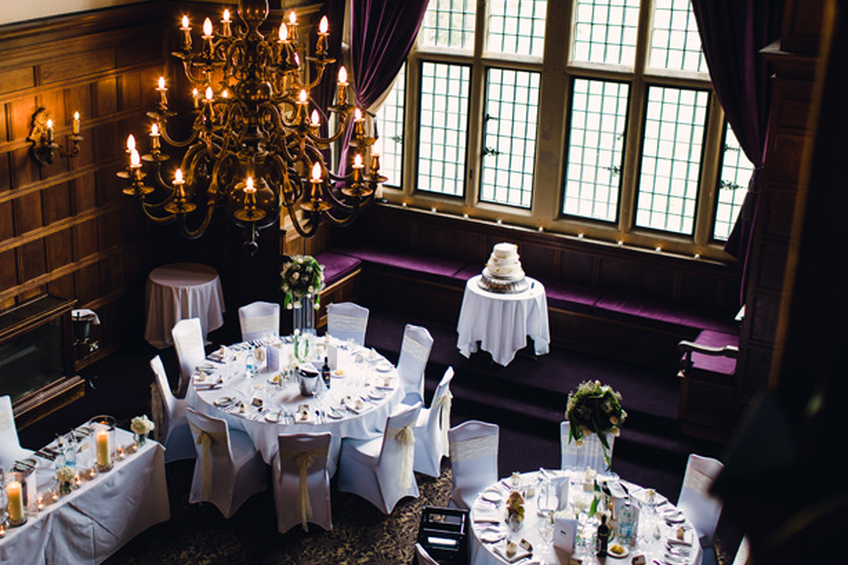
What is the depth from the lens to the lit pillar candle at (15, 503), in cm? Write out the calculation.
Edge pixels: (13, 480), (16, 525)
Actual size across the view ~ 29.7 cm
Size in the image = sqrt((16 - 13)**2 + (525 - 480)**2) = 45 px
Focal length ~ 1070 px
Distance = focal length * actual size / size in the image = 1070 * 29.7 / 45 = 706.2 cm
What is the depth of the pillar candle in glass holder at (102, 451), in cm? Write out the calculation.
Edge pixels: (101, 430), (104, 472)
Actual size across the view ~ 30.2 cm
Size in the image = sqrt((104 - 101)**2 + (472 - 430)**2) = 42 px
Distance = focal length * actual size / size in the image = 1070 * 30.2 / 42 = 769.4 cm
